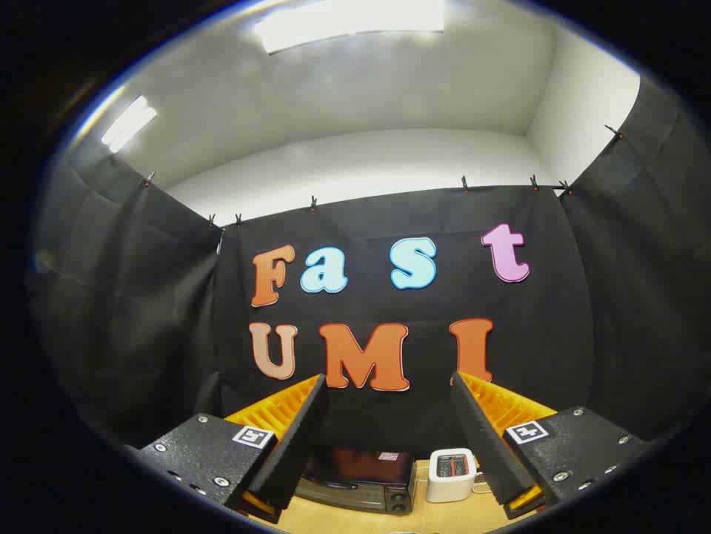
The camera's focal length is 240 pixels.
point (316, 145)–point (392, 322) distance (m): 2.181
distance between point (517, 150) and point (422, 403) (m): 2.469
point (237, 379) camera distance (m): 0.929
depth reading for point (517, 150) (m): 1.683
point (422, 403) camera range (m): 0.671
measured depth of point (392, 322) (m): 0.815
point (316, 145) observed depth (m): 2.160
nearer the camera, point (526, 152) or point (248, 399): point (248, 399)
